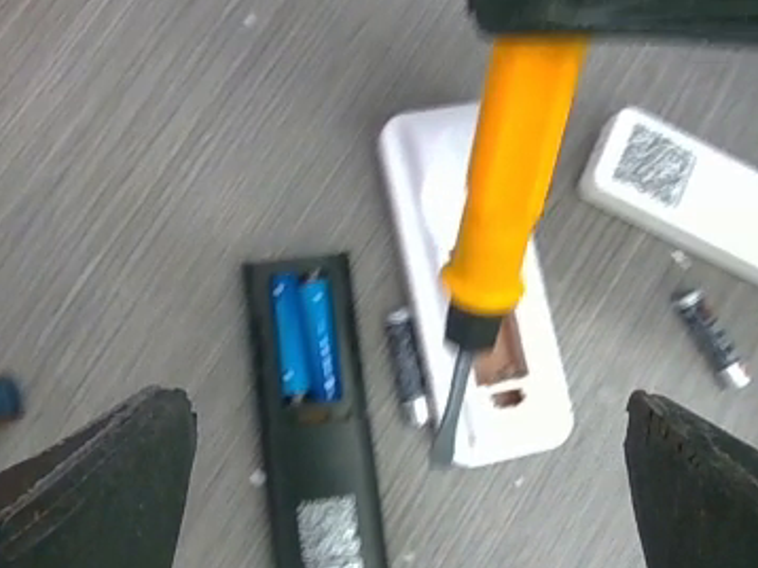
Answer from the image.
**Which direction, left or right from the camera's perspective, does the dark grey battery at (714, 344) travel if someone pushes it directly away from the orange-handled screwdriver at (536, 68)?
1. right 2. left**
1

**True or false: from the camera, it is false that the orange-handled screwdriver at (536, 68) is right of the dark grey battery at (714, 344)?
1. false 2. true**
2

**Picture a shutter sliding up over the image from the bottom. Which gets covered first: the dark grey battery at (714, 344) or the orange-handled screwdriver at (536, 68)?
1. the dark grey battery 2. the orange-handled screwdriver**
1

